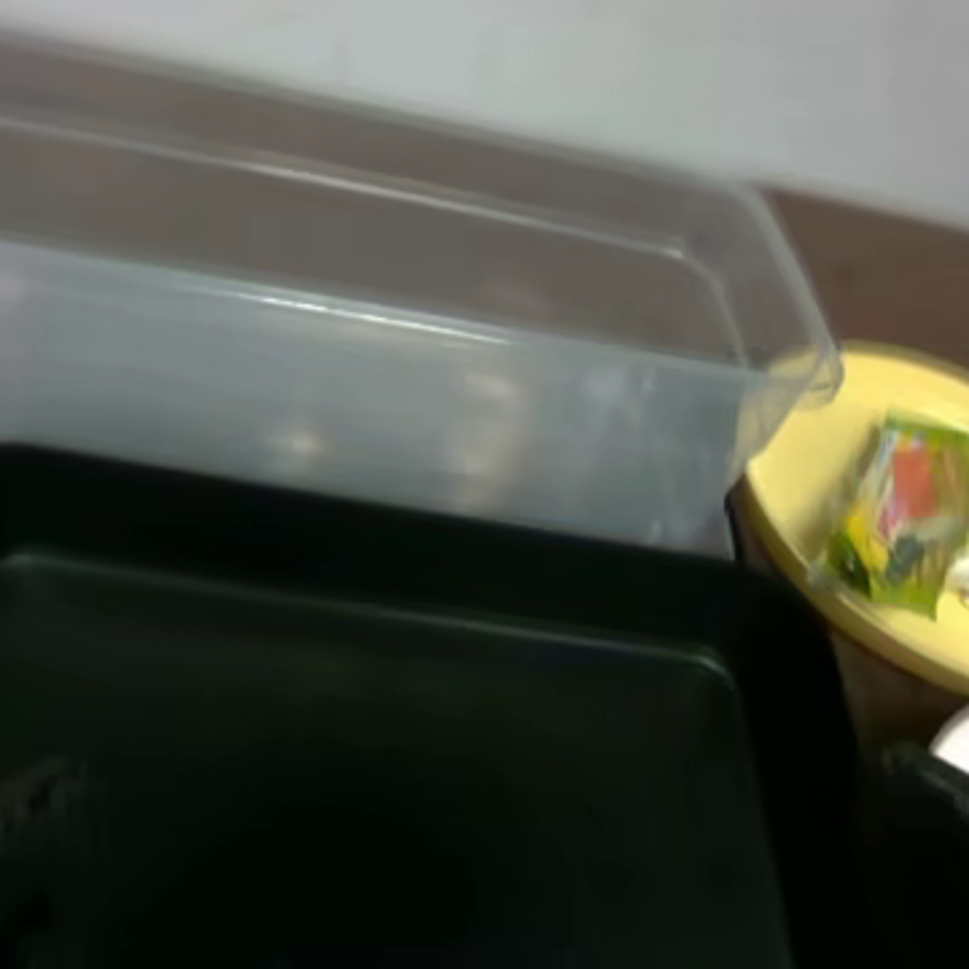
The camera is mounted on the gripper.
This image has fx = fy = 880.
I need to know whether the black tray located at (456, 741) is less than 11 in from the hand's fingertips.
A: No B: Yes
B
